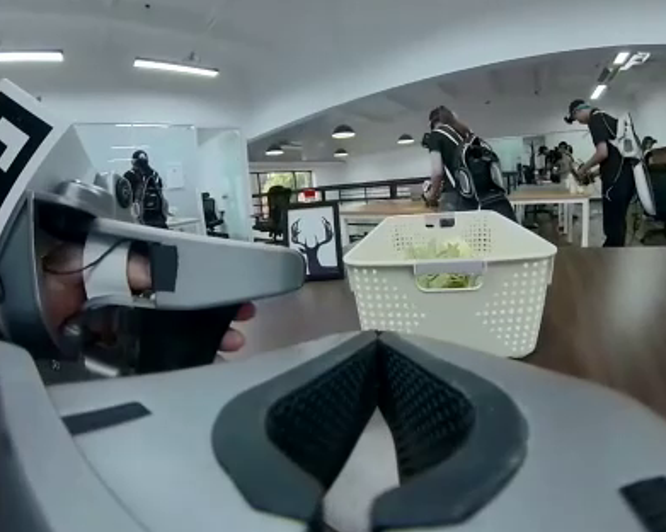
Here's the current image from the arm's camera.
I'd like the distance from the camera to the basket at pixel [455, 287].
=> 26.3 centimeters
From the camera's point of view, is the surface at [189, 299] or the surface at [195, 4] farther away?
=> the surface at [195, 4]
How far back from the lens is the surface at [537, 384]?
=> 6.0 centimeters
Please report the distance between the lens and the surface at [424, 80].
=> 230.7 centimeters
